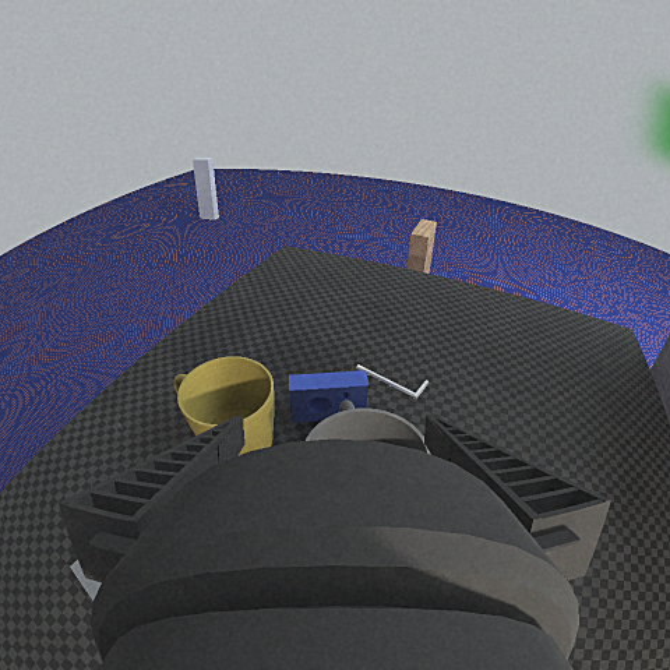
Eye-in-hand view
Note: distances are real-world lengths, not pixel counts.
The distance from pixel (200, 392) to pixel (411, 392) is 23.4 centimeters.
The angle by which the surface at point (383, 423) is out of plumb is 0°.
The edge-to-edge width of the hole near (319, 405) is 2.5 centimeters.
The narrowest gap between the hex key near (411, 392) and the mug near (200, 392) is 13.2 centimeters.
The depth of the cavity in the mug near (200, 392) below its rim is 6.8 centimeters.
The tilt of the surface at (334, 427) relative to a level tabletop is 89°.
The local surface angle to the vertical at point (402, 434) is 0°.
